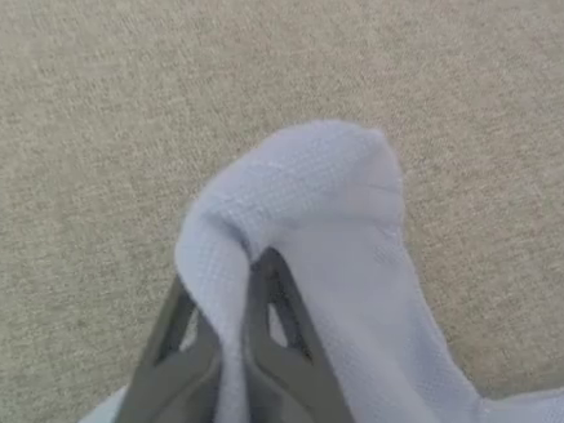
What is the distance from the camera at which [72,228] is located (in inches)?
6.98

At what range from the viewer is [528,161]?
213 mm

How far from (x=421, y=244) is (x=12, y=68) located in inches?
5.54

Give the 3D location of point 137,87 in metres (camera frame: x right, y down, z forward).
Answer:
(-0.047, -0.040, 0.204)

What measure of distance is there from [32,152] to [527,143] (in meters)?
0.16

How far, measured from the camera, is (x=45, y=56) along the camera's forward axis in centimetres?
20.6

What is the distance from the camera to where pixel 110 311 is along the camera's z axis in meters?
0.17

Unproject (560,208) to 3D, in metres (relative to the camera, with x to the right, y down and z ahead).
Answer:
(0.089, -0.001, 0.206)

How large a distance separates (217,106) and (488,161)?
91mm

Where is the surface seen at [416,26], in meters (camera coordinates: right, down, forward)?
(0.050, -0.070, 0.238)

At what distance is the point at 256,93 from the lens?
210mm

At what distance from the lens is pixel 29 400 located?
6.11 inches

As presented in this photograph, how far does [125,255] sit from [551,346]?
0.12m

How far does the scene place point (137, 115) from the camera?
199mm

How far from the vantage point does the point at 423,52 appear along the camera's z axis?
0.23 meters

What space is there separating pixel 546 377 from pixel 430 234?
50 mm

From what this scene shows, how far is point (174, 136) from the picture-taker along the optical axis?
0.646ft
